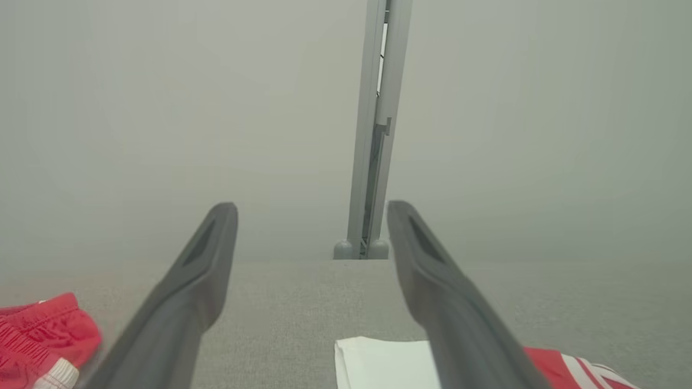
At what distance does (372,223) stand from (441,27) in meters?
0.391

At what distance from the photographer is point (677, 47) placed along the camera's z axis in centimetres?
70.6

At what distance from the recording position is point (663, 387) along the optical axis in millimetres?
327

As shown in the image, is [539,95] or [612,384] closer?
[612,384]

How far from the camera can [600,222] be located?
32.87 inches

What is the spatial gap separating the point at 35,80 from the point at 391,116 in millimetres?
632

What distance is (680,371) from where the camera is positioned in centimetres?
34.7

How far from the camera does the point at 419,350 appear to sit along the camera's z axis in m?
0.340

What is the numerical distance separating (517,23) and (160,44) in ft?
2.016

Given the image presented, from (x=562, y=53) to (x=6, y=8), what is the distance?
954mm

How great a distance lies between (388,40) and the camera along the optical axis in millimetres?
655

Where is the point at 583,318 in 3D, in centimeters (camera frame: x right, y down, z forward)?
(25.2, 13.1, 41.3)

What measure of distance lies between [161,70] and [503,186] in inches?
26.97

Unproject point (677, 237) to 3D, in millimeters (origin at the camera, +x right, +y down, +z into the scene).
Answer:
(742, 97, 868)

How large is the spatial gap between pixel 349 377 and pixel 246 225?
0.494m

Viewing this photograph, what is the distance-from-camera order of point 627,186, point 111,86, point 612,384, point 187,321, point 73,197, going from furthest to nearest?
point 627,186, point 73,197, point 111,86, point 612,384, point 187,321

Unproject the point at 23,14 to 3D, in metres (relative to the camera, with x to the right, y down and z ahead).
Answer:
(-0.528, -0.295, 0.557)

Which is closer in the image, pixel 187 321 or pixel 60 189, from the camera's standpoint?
pixel 187 321

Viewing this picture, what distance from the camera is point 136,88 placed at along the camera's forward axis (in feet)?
2.051

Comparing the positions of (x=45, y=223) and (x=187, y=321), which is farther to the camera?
(x=45, y=223)

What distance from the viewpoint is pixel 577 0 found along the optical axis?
0.659m

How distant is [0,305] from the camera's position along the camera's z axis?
366mm

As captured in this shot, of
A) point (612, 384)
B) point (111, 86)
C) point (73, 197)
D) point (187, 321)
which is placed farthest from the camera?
point (73, 197)
